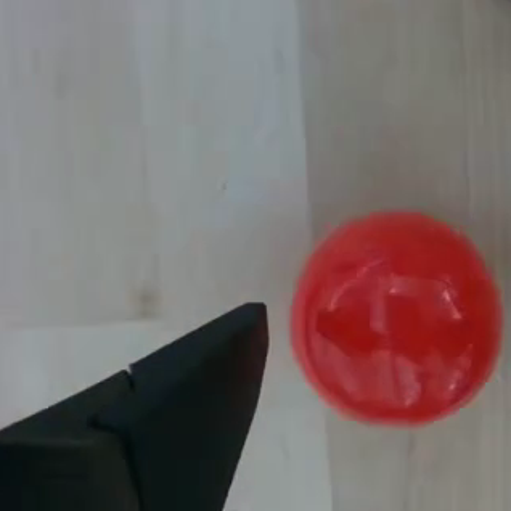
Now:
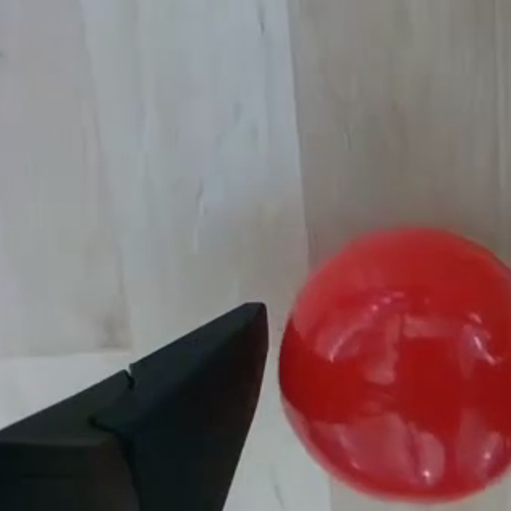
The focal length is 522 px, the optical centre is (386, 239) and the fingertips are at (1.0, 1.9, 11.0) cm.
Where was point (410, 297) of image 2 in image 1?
[393, 263]
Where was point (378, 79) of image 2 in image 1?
[371, 99]
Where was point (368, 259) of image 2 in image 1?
[360, 234]
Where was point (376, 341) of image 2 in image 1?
[365, 297]
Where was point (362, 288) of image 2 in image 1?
[355, 257]
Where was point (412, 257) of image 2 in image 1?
[395, 232]
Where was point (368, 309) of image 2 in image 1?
[359, 271]
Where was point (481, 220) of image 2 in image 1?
[455, 214]
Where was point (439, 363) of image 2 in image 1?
[414, 314]
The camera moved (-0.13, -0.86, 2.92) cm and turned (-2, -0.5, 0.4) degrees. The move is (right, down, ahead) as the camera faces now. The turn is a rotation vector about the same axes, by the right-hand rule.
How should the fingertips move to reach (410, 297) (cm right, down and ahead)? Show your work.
In image 1: (393, 263)
Lens distortion: small
Corrected for the turn = (393, 263) rotated by (2, 0.5, -0.4) degrees = (398, 245)
Disparity in y = 245 - 297 = -52 px
Pixels from centre = 245 - 239 = 6 px
Depth = (focal length * move down - pixels from centre * move ahead) / disparity = (522 * (-0.86) - 6 * 2.92) / (-52) = (-448.92 - 17.52) / (-52) = -466.44 / (-52) = 9.0 cm
Right of the camera = (x - centre x) * depth / focal length = (410 - 386) * 9.0 / 522 = 0.4 cm
Down from the camera = (y - centre y) * depth / focal length = (297 - 239) * 9.0 / 522 = 1.0 cm
From the fingertips = (right, down, depth) - fingertips = (0.4, 1.0, 9.0) - (1.0, 1.9, 11.0) = (-0.6, -0.9, -2.0) cm
Would closing now pinch that exact spot? maybe
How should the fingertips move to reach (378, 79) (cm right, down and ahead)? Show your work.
In image 1: (371, 99)
Lens distortion: small
Corrected for the turn = (371, 99) rotated by (2, 0.5, -0.4) degrees = (374, 79)
Disparity in x = 374 - 378 = -4 px, too small to triangulate
Estimated depth ≈ 12.2 cm
Right of the camera = (x - centre x) * depth / focal length = (378 - 386) * 12.2 / 522 = -0.2 cm
Down from the camera = (y - centre y) * depth / focal length = (79 - 239) * 12.2 / 522 = -3.7 cm
From the fingertips = (right, down, depth) - fingertips = (-0.2, -3.7, 12.2) - (1.0, 1.9, 11.0) = (-1.2, -5.6, 1.2) cm
Would closing now pinch that exact spot? no
